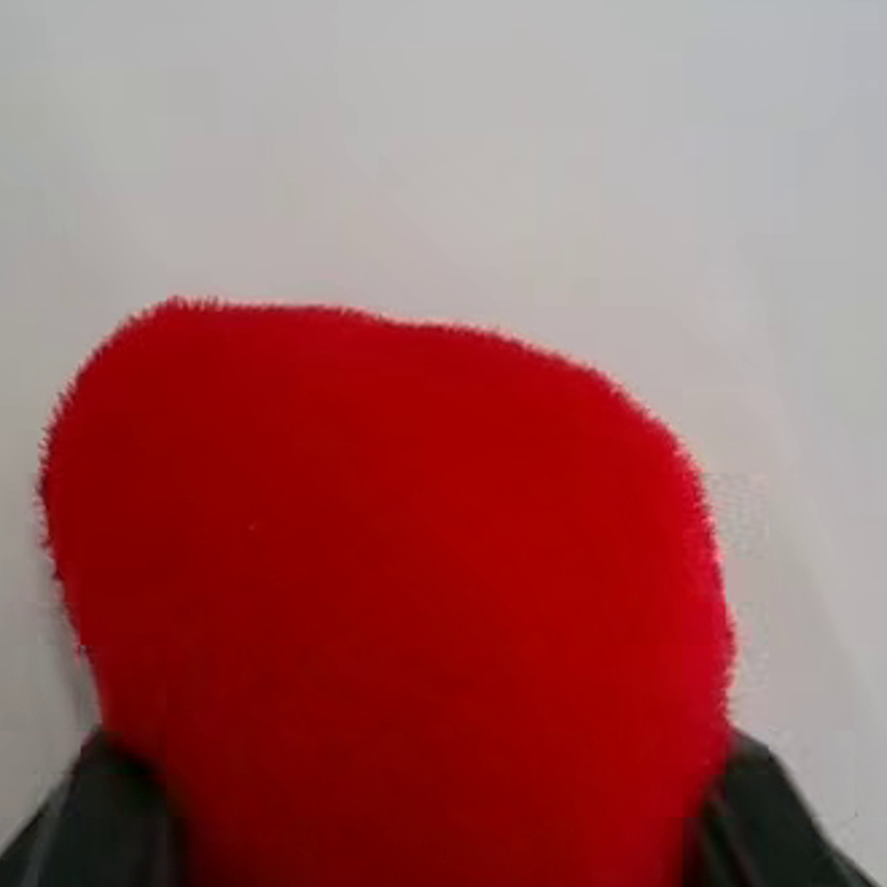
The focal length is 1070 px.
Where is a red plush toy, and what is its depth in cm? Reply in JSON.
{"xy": [388, 573], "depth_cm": 6.9}
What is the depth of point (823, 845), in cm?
6.6
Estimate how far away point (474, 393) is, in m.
0.08
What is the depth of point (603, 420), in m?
0.08
